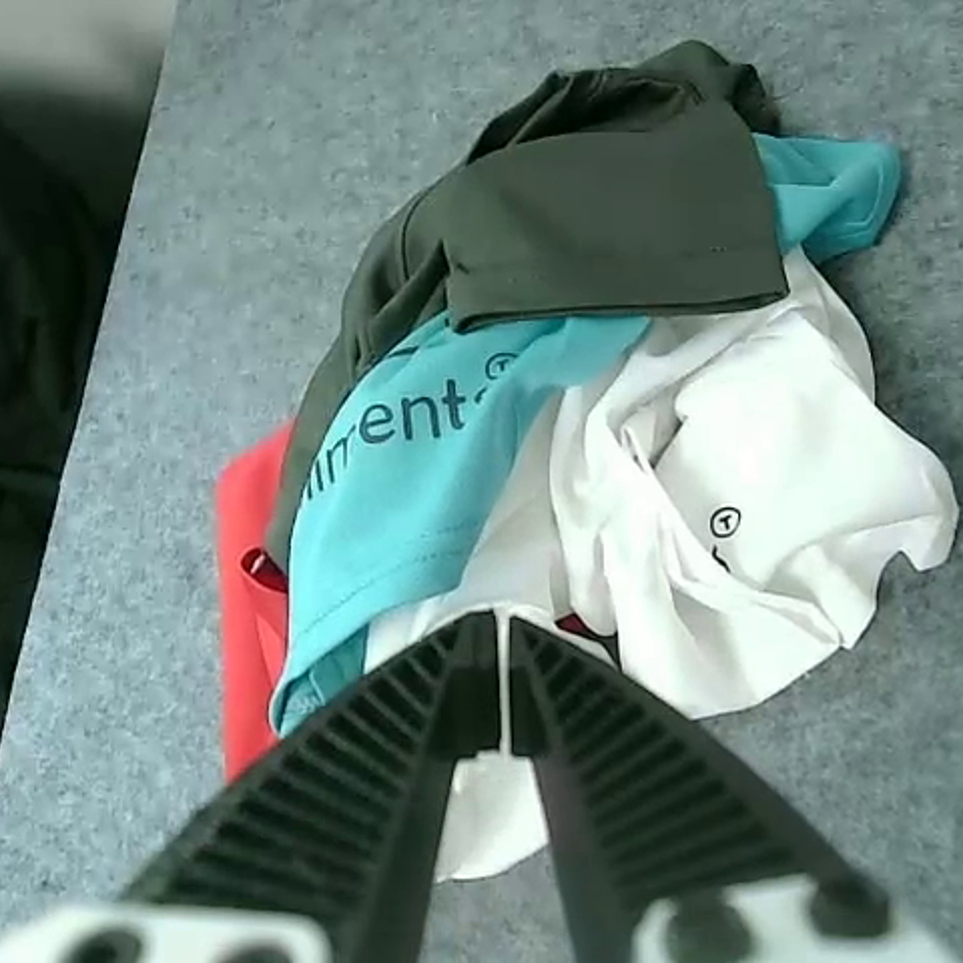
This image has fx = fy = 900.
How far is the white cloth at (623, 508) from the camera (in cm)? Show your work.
Actual size ~ 12.2 cm
Endpoints: (546, 406), (767, 697)
Apparent size = sqrt((767 - 546)**2 + (697 - 406)**2) = 365 px
Depth = focal length * actual size / apparent size = 900 * 12.2 / 365 = 30.1 cm
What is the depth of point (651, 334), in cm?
29.0
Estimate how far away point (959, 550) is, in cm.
29.4
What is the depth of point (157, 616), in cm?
42.5
